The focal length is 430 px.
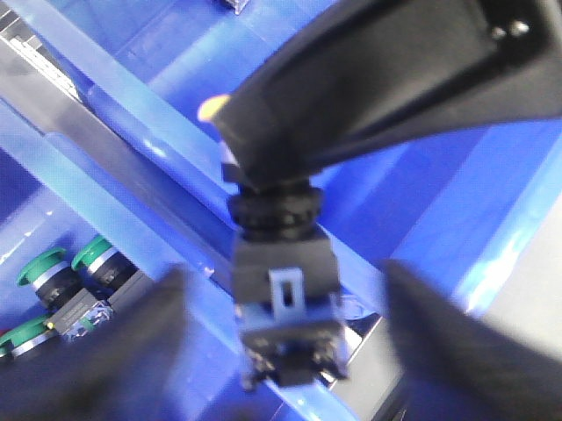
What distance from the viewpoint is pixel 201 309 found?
185 mm

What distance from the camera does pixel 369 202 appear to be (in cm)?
37.2

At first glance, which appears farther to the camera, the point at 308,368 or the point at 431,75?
the point at 308,368

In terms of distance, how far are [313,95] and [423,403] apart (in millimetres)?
68

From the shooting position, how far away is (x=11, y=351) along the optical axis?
11.49 inches

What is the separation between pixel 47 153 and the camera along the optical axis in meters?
0.20

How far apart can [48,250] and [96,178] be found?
0.483 ft

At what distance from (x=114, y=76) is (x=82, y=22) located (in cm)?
15.2

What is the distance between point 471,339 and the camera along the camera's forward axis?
81 millimetres

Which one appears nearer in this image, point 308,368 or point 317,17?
point 317,17

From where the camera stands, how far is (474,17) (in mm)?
87

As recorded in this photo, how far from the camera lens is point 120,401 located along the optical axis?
0.08 m

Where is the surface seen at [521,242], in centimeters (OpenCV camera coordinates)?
(11.2, 2.4, 20.3)

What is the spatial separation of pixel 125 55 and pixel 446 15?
1.159ft

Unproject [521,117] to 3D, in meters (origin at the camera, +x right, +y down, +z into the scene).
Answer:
(0.048, -0.015, 0.088)

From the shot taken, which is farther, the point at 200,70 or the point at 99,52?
the point at 200,70

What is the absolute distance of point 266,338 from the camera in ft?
0.39

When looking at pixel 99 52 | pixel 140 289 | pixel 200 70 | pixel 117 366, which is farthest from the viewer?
pixel 200 70

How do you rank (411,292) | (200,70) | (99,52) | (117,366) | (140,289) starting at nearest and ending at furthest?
1. (117,366)
2. (411,292)
3. (99,52)
4. (140,289)
5. (200,70)

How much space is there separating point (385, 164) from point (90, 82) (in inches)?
9.91

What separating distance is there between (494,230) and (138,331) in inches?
7.04

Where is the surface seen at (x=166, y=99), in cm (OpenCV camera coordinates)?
(-10.1, -8.0, 37.9)

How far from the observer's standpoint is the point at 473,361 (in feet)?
0.24
